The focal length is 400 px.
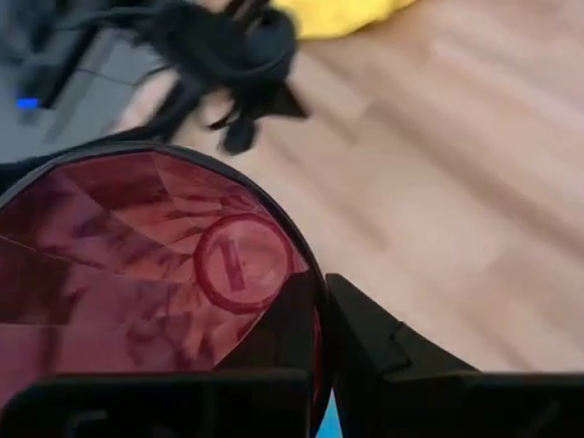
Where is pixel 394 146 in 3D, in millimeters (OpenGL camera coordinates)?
(142, 100, -550)

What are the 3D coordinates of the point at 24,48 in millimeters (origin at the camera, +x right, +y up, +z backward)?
(-721, 462, -1050)

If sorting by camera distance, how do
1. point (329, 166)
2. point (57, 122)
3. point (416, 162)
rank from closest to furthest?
point (416, 162), point (329, 166), point (57, 122)

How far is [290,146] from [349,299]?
1.846 ft

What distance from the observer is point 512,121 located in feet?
1.586

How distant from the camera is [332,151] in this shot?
1.953 feet

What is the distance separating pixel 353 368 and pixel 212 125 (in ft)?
2.222

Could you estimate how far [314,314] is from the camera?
82 millimetres

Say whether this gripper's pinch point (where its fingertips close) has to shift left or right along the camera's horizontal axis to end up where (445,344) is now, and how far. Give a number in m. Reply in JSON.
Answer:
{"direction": "right", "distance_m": 0.172}

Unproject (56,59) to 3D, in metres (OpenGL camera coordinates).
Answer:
(-0.591, 0.402, -0.978)

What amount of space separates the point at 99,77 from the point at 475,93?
0.914 meters

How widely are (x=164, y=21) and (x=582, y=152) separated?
0.459 meters

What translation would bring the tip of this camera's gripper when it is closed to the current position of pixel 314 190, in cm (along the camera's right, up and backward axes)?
(2.4, 6.2, -48.6)

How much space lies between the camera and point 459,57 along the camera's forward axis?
533mm

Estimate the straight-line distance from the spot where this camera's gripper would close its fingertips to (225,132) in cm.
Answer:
36.4

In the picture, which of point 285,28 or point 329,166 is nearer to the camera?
point 285,28

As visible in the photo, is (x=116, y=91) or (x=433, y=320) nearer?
(x=433, y=320)

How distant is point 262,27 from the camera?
1.336 ft

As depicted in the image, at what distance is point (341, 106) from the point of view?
0.606 m

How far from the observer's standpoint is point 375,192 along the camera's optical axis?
21.59 inches

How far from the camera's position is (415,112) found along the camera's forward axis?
0.547 m

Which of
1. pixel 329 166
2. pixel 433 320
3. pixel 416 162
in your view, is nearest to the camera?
pixel 433 320

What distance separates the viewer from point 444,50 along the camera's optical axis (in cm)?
54.4

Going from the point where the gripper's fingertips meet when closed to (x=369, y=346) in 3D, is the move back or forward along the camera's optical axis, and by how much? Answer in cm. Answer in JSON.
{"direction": "back", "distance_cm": 4.2}

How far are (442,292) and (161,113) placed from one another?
0.623 m

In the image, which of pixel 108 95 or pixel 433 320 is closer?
pixel 433 320

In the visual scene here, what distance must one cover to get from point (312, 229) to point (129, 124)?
0.510 m
